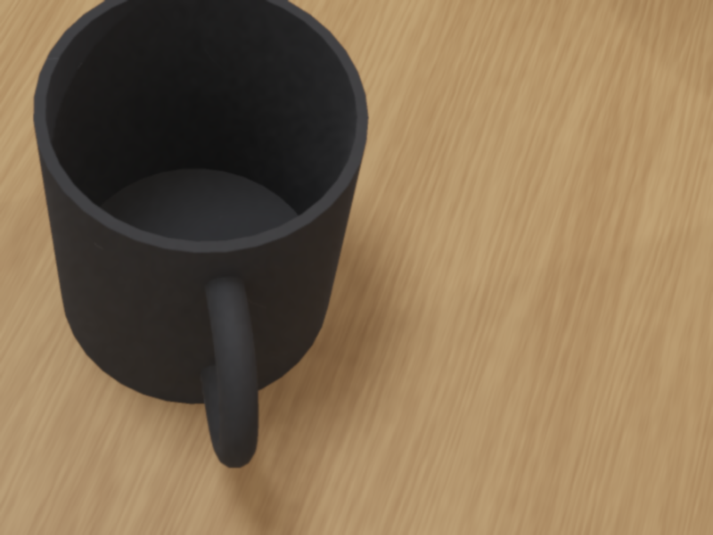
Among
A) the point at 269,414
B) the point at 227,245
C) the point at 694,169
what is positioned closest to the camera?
the point at 227,245

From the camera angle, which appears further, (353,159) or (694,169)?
(694,169)

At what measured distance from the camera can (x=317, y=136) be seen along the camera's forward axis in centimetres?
37.8

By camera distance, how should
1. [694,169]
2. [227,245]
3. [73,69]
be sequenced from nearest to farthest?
1. [227,245]
2. [73,69]
3. [694,169]

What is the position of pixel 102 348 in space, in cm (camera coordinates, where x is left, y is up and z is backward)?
(7.3, -2.3, -37.5)

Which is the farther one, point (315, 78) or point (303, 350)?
point (303, 350)

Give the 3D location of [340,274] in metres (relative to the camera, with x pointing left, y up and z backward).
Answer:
(0.005, -0.002, -0.417)

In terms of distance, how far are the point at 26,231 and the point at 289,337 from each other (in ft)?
0.322

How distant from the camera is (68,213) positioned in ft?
1.050

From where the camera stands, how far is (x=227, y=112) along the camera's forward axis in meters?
0.397

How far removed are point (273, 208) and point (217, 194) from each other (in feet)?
0.061

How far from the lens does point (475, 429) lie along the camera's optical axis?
0.397m

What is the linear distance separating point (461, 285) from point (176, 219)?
0.094 m

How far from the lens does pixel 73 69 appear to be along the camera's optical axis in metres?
0.343

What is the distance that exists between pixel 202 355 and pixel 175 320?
2.2cm

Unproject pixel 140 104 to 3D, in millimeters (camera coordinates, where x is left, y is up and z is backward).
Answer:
(64, 48, -385)

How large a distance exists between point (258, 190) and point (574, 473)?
13.5 cm

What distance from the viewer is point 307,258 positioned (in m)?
0.334

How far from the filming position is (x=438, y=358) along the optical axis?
407mm

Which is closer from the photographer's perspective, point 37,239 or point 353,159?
point 353,159

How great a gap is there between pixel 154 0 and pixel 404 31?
0.461 ft

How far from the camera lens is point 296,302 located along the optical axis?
13.94 inches

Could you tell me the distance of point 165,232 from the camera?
41.2cm
